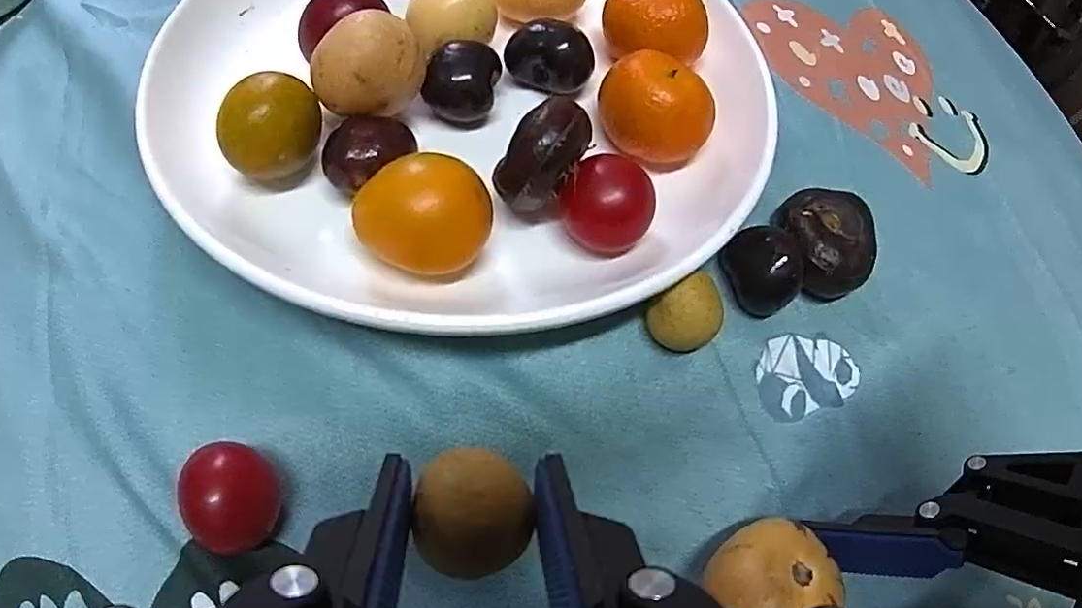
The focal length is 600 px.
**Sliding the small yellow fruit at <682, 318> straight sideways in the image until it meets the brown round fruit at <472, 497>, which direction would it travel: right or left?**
left

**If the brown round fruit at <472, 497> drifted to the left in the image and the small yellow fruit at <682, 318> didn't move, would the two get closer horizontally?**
no

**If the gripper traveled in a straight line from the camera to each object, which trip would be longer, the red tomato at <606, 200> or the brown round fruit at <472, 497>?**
the red tomato

